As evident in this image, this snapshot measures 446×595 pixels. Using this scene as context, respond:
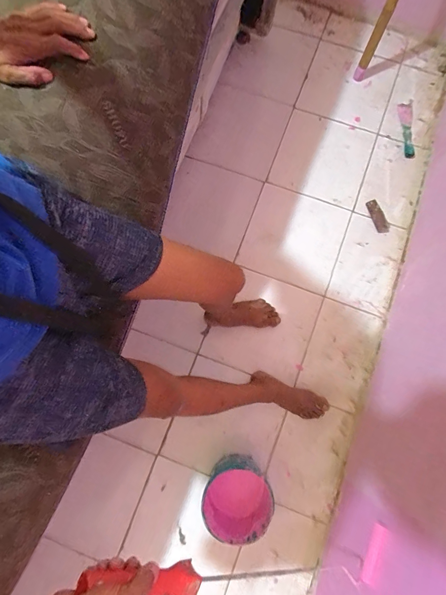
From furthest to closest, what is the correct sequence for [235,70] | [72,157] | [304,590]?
1. [235,70]
2. [304,590]
3. [72,157]

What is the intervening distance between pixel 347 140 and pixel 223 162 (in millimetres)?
435

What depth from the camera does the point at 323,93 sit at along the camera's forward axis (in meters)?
1.24

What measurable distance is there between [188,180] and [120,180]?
650 millimetres

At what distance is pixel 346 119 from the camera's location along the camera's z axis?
1185 mm

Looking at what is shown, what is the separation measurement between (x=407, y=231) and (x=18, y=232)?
3.570 feet

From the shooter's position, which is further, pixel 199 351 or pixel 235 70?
pixel 235 70

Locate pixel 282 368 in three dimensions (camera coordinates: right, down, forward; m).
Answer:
(0.177, 0.209, 1.005)

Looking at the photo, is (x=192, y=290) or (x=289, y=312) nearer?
(x=192, y=290)

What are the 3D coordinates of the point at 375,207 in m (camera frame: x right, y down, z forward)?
(0.495, -0.291, 1.109)

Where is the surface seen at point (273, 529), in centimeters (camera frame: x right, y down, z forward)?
(13.8, 63.4, 93.2)

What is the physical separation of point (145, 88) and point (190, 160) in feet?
2.14

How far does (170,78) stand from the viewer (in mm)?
550

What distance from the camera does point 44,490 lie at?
527 mm

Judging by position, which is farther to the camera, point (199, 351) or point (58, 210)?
point (199, 351)

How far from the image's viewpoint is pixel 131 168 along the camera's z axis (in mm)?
535

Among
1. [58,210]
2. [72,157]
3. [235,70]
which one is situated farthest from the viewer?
[235,70]

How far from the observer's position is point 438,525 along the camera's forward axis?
555 millimetres

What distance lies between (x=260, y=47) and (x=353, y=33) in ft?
1.11

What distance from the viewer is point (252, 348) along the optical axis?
101.9cm

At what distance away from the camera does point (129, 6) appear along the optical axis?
493 mm

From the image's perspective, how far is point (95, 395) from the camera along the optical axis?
1.655 feet

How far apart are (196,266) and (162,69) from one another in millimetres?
312
